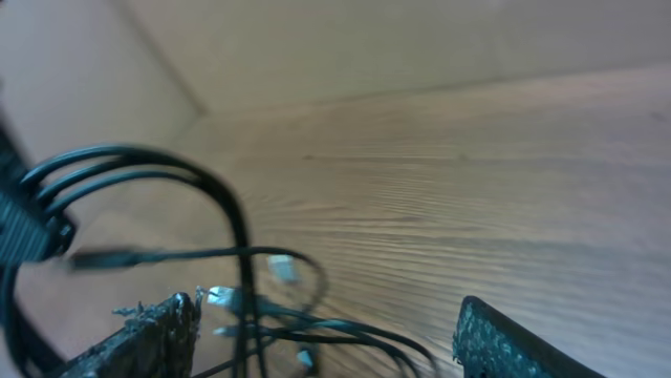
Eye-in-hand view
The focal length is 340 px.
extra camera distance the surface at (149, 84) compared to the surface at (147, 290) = 40.9 centimetres
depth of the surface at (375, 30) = 53.6 centimetres
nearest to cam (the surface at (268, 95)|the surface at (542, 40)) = the surface at (542, 40)
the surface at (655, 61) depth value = 38.0 centimetres
